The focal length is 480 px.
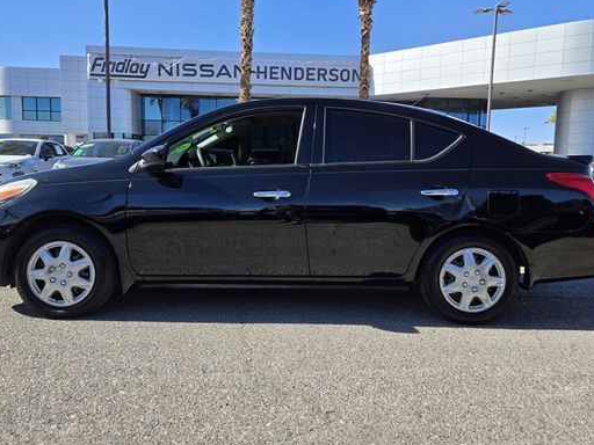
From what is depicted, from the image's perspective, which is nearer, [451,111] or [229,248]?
[229,248]

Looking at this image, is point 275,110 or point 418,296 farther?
point 418,296

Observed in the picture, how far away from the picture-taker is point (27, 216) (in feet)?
12.4

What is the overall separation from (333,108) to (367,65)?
13.6 metres

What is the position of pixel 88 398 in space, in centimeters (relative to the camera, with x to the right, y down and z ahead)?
(-117, 99, 272)

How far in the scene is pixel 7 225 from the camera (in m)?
3.81

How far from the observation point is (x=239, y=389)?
286cm

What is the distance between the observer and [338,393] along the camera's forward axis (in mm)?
2840

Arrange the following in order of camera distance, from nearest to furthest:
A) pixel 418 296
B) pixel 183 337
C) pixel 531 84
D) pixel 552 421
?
pixel 552 421, pixel 183 337, pixel 418 296, pixel 531 84

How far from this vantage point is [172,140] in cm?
394

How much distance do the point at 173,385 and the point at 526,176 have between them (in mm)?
3078

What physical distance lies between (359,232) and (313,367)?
1.16 meters

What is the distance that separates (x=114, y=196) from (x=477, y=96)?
33.0 m

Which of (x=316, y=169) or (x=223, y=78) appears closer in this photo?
(x=316, y=169)

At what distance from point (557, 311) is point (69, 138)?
40.8m

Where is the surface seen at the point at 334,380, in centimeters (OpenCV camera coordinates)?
(23, 97, 300)

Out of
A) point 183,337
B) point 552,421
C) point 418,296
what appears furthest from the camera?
point 418,296

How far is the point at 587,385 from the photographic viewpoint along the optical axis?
2997 millimetres

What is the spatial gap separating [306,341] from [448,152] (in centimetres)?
189

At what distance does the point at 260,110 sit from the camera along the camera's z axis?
4.02 metres

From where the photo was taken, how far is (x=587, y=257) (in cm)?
392

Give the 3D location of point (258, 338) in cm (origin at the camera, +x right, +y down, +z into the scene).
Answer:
(-29, 87, 361)

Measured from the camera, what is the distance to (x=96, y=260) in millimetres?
3842
